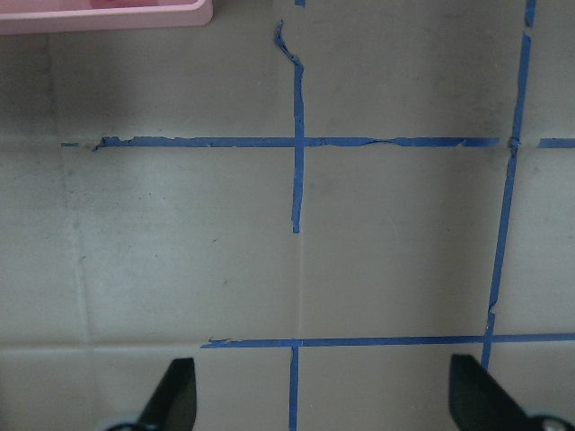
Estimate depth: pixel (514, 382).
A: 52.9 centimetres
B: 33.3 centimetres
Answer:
A: 52.9 centimetres
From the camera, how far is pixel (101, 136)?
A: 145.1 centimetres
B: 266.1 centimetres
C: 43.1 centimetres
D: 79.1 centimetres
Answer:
C: 43.1 centimetres
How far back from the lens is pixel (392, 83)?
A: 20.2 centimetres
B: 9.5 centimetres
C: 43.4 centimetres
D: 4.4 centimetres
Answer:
C: 43.4 centimetres
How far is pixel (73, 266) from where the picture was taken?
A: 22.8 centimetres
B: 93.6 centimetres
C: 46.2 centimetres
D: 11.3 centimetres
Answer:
C: 46.2 centimetres
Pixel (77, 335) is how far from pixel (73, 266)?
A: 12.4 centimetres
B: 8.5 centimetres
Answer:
B: 8.5 centimetres
